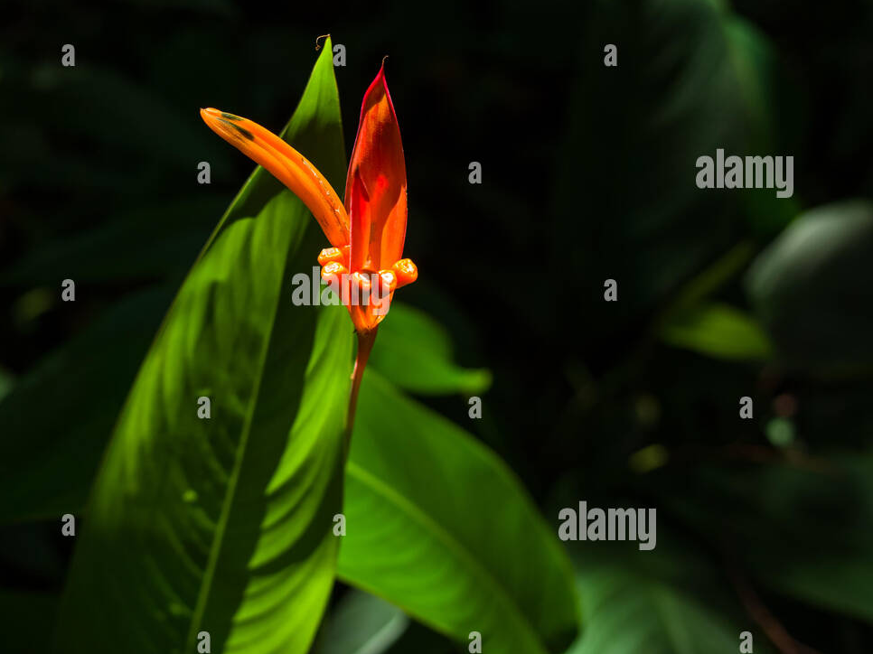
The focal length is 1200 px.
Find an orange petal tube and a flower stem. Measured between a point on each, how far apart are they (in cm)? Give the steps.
Orange petal tube: pixel (285, 170), depth ≈ 34.6 cm
Flower stem: pixel (359, 374), depth ≈ 37.5 cm
Offset in the image plane ≈ 6.4 cm
Depth offset = 37.5 - 34.6 = 2.9 cm
Straight-line distance = sqrt(offset in the image plane^2 + depth offset^2) = sqrt(6.4^2 + 2.9^2) = 7.0 cm
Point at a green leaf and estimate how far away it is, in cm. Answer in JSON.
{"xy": [231, 464], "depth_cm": 45.2}
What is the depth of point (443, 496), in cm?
57.9
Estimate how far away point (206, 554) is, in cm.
46.1
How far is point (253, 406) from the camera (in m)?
0.445
